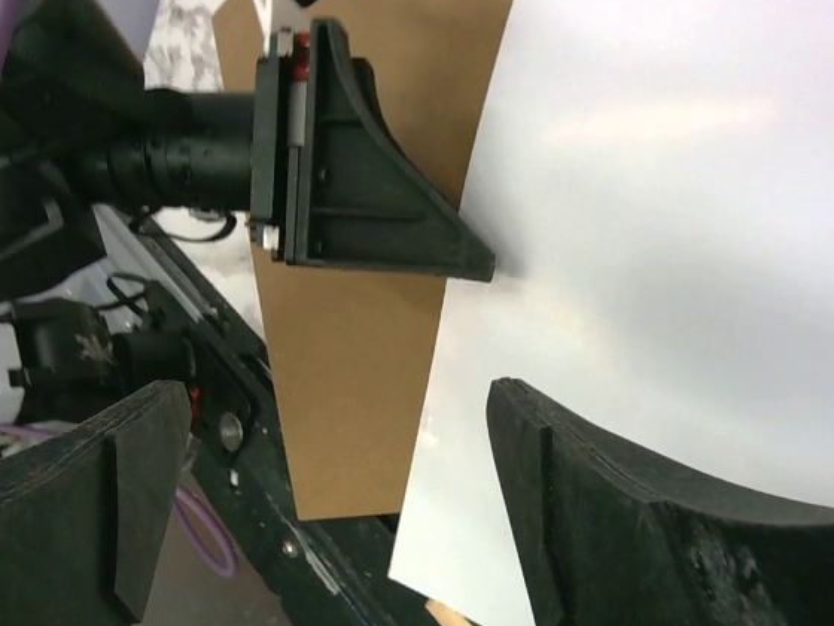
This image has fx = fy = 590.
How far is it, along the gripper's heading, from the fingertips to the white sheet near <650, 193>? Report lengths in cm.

about 12 cm

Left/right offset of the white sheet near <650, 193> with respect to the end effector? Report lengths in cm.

13 cm right

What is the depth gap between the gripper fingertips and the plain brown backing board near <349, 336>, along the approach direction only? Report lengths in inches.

about 6 in

